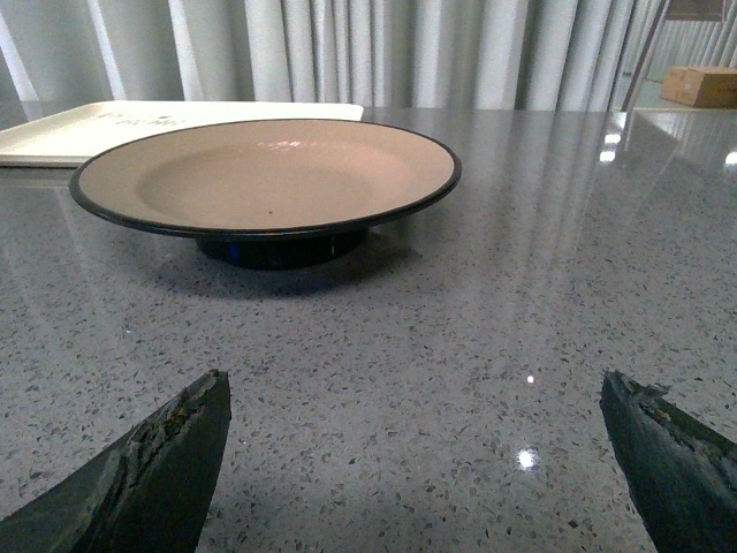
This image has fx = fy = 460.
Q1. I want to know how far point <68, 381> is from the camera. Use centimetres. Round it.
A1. 18 centimetres.

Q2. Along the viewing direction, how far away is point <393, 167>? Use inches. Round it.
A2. 12 inches.

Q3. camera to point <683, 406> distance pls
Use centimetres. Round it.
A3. 17 centimetres.

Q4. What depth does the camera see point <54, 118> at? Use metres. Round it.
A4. 0.56 metres.

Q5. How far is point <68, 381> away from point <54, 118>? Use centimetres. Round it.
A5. 52 centimetres.

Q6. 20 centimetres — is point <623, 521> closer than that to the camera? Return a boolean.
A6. True

